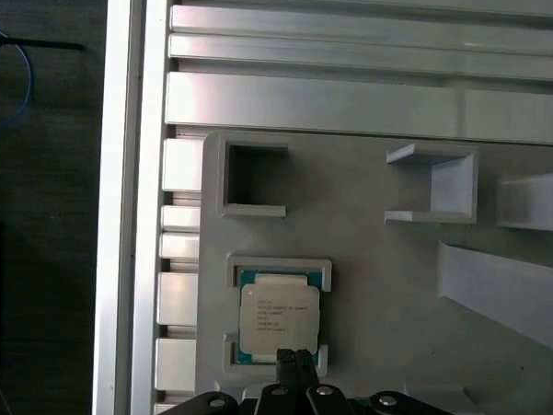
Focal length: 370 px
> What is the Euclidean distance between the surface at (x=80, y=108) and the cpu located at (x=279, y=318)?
About 108.9 centimetres.
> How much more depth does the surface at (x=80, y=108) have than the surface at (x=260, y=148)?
Approximately 87.3 centimetres.
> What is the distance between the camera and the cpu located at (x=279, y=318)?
Depth: 19.7 centimetres.
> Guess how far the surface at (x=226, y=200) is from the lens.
Around 17.4 centimetres.
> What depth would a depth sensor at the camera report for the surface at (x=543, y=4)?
22.0 centimetres.
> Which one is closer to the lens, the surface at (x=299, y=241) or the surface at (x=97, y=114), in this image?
The surface at (x=299, y=241) is nearer.
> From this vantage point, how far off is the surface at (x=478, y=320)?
21.6 centimetres or so.
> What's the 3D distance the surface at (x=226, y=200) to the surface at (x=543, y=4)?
Just about 22.8 centimetres.
